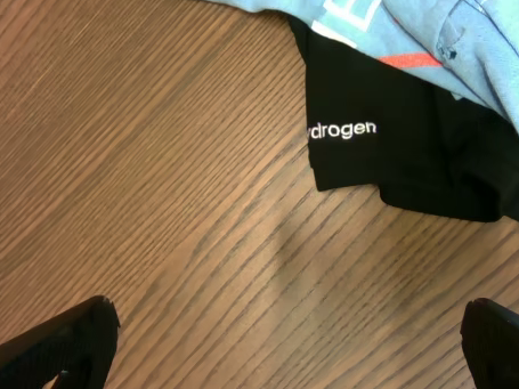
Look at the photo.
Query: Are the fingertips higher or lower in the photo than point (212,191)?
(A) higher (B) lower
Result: (B) lower
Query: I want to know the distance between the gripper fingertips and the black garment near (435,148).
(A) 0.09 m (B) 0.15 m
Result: (B) 0.15 m
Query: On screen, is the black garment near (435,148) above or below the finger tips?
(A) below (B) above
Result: (B) above
